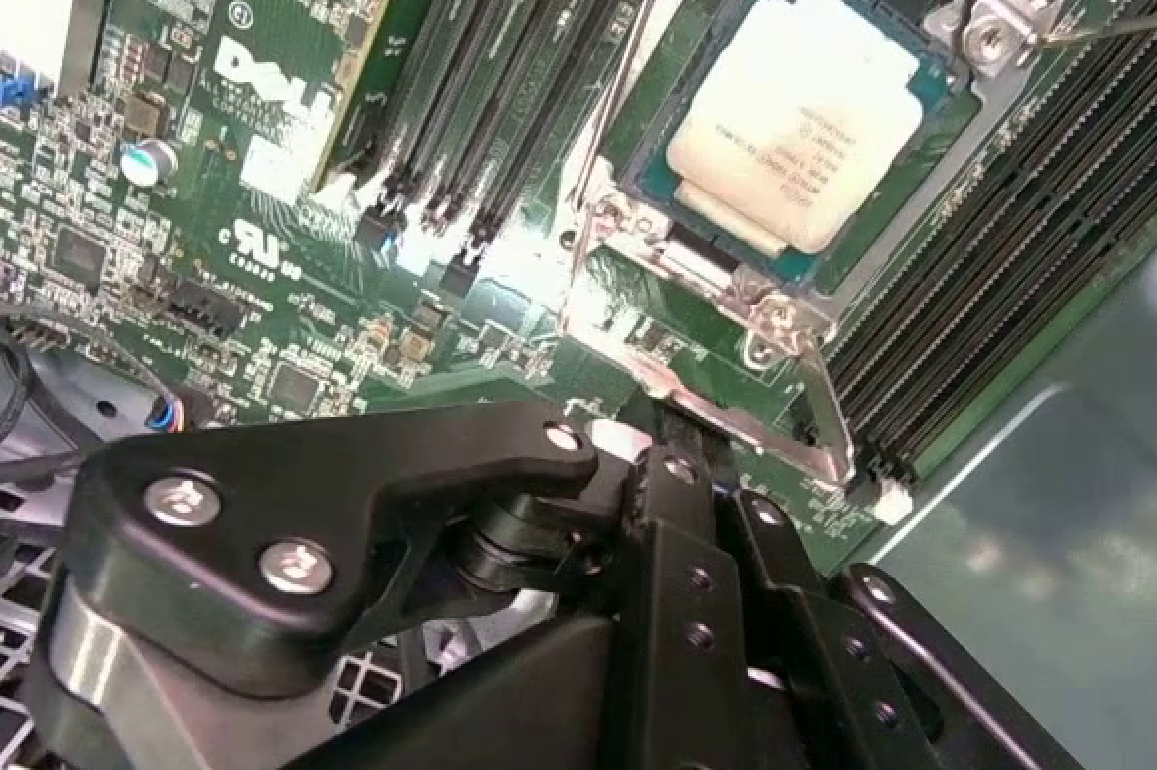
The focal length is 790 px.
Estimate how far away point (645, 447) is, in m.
0.130
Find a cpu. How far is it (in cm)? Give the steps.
Pixel: (800, 136)
Edge pixels: (712, 68), (880, 180)
Size in the image = √((880 − 712)² + (180 − 68)²) = 202 px
True size ≈ 4.4 cm
Depth = focal length × true size ÷ size in the image = 790 × 4.4 ÷ 202 = 17.2 cm
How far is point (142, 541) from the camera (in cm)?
6.4
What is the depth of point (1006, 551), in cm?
19.0
